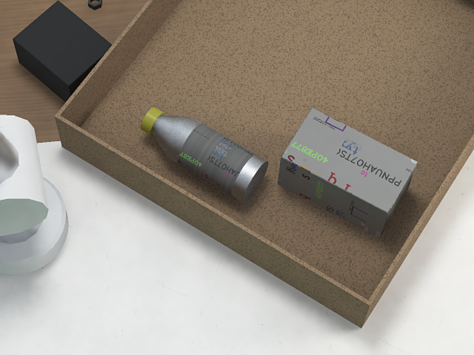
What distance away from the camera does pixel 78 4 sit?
4.820 feet

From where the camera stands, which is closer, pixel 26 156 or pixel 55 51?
pixel 26 156

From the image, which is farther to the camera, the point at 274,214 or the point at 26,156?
the point at 274,214

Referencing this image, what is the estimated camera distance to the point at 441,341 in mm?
1298

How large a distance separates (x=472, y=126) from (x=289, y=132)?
0.21 metres

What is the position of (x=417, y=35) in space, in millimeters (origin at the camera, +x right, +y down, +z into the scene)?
(219, -173, 1459)

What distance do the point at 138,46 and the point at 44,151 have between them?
17.0 cm

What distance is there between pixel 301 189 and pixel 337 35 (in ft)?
0.72

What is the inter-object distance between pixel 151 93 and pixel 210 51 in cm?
9.1

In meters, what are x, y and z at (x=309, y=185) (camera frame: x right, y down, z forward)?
(0.080, 0.009, 1.326)

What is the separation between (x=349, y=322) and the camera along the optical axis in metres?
1.30

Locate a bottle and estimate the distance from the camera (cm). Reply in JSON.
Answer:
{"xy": [207, 153], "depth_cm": 132.7}

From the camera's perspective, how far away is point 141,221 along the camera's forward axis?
1350 millimetres

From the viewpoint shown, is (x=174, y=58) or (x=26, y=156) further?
(x=174, y=58)

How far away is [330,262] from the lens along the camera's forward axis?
1330 millimetres

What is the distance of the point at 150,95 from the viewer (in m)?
1.42

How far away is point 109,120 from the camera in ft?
4.59

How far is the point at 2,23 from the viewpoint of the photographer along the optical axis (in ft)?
4.78
